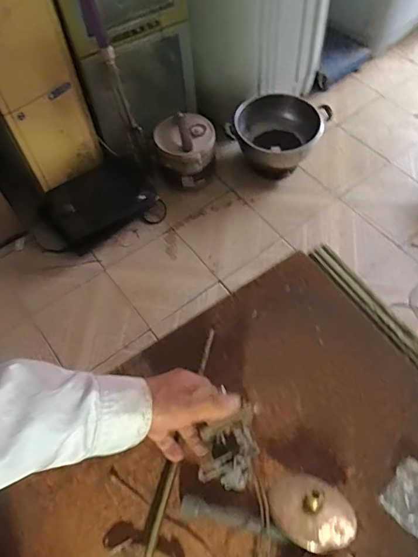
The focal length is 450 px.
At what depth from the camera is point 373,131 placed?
1872 millimetres

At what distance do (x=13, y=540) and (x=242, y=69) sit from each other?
155.1cm

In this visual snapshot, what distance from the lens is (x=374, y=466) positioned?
0.540 metres

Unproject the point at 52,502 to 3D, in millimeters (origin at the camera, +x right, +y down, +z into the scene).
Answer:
(-186, 268, 532)

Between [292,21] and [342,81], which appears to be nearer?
[292,21]

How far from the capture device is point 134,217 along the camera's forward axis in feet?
5.374

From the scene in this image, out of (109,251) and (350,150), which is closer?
(109,251)

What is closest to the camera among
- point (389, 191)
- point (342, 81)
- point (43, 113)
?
point (43, 113)

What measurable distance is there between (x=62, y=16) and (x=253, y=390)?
1.136 meters

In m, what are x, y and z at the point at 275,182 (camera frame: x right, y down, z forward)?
(0.258, -0.374, 1.732)

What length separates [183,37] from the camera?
150.8cm

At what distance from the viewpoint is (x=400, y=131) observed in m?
1.811

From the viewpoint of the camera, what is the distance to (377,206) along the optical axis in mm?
1724

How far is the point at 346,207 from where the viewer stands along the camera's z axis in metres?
1.722

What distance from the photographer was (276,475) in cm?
53.5

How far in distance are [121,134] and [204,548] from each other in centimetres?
147.4

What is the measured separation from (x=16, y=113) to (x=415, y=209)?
1.436 m

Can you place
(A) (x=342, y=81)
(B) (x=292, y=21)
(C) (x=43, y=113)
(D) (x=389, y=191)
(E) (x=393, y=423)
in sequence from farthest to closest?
(A) (x=342, y=81) → (D) (x=389, y=191) → (B) (x=292, y=21) → (C) (x=43, y=113) → (E) (x=393, y=423)

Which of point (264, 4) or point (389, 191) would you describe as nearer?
point (264, 4)

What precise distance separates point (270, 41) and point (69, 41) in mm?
706

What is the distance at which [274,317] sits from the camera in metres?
0.627

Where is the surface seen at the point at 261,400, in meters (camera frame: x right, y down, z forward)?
(0.069, 0.161, 0.587)

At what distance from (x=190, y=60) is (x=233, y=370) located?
133.4cm
